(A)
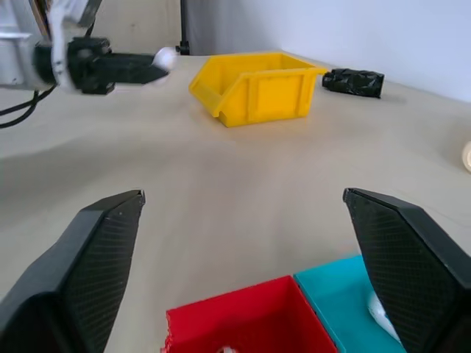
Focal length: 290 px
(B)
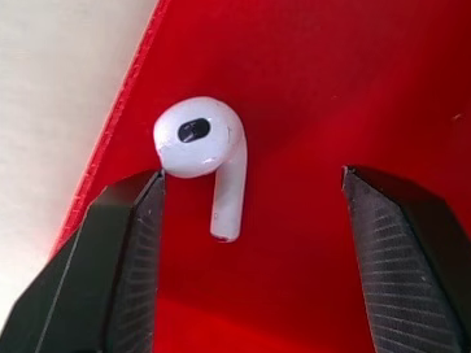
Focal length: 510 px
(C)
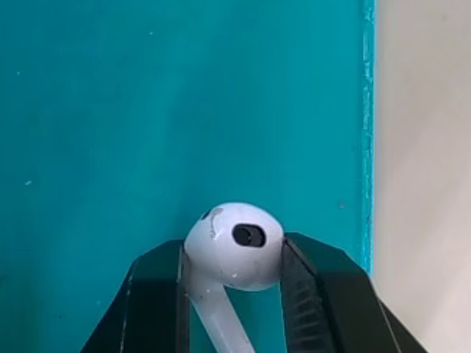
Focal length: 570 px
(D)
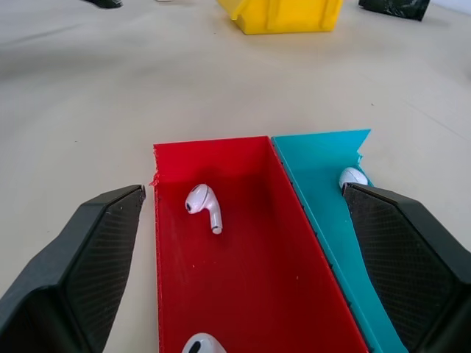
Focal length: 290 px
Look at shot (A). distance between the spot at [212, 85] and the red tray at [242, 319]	0.386 m
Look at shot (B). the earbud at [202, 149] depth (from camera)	0.112 m
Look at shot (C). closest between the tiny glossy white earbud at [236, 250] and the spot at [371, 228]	the tiny glossy white earbud at [236, 250]
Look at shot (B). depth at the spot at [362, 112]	0.128 m
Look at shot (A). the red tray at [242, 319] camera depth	0.165 m
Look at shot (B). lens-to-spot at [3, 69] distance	0.124 m
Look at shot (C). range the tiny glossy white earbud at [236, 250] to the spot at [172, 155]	0.037 m
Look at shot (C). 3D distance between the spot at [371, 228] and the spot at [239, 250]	0.051 m
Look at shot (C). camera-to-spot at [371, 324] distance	0.069 m
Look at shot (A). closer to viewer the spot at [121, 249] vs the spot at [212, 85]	the spot at [121, 249]
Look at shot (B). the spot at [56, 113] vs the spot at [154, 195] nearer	the spot at [154, 195]
